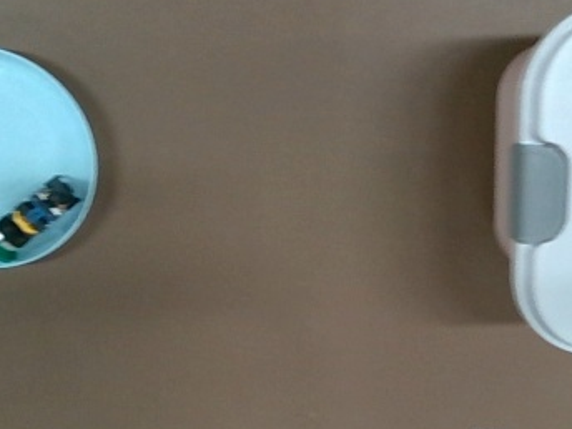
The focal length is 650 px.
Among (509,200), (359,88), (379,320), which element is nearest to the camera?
(509,200)

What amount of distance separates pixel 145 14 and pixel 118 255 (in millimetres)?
207

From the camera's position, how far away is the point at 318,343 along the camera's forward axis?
1.941 feet

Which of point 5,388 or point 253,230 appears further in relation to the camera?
point 5,388

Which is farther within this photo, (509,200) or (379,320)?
(379,320)

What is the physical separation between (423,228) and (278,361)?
0.18m

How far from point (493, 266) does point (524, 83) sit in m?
0.23

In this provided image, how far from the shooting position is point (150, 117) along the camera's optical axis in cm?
54.6

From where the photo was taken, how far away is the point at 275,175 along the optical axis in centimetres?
55.5

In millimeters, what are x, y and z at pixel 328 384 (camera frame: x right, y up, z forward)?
(40, -158, 601)

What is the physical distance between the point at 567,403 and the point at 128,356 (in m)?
0.41

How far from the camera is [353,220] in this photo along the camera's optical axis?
0.56 metres

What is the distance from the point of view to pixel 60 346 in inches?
23.49

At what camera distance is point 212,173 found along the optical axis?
55.6 centimetres

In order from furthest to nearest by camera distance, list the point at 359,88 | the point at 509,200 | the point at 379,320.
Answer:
the point at 379,320 > the point at 359,88 > the point at 509,200

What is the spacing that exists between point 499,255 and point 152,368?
13.07 inches

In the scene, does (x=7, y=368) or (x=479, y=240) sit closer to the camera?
(x=479, y=240)

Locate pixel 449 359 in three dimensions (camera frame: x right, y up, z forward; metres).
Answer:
(0.153, -0.135, 0.593)

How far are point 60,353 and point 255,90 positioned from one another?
296mm

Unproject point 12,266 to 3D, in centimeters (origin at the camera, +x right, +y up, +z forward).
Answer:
(-23.0, -4.4, 55.7)

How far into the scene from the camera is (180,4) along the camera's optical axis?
524 millimetres

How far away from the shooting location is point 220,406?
0.61 meters

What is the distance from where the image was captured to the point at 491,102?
0.54m
